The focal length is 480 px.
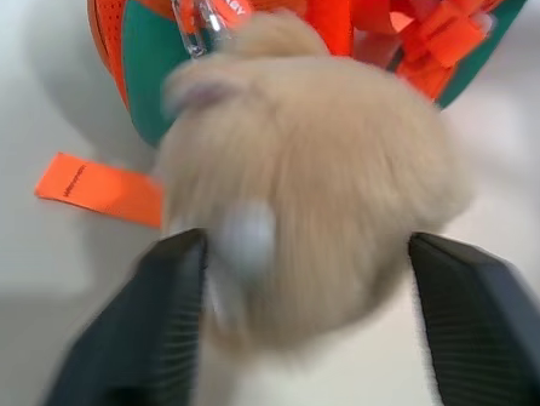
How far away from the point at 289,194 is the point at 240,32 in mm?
56

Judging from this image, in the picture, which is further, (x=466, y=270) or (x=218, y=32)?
(x=218, y=32)

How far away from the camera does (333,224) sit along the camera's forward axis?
95 mm

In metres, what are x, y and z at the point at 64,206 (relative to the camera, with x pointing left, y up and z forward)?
(0.093, -0.002, 0.215)

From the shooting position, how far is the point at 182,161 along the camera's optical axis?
103mm

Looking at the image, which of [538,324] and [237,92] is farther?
[237,92]

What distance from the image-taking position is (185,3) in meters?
0.138

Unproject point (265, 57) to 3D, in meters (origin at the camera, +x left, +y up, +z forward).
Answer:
(0.001, 0.036, 0.120)

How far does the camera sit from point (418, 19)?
0.215m

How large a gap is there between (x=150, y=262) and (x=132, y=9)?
0.120 metres

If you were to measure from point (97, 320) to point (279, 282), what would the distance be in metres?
0.037

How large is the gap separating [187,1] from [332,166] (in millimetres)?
74

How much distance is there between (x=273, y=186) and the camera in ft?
0.318

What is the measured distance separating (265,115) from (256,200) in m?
0.019

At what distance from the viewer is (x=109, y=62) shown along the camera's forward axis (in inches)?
7.63

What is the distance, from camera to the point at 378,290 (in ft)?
0.323

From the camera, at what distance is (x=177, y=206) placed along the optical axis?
0.103m

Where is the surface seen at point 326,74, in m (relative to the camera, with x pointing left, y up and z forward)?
(-0.013, 0.029, 0.108)

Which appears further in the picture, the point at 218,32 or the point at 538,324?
the point at 218,32

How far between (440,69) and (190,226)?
175mm

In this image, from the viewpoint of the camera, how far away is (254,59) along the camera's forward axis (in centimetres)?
11.7
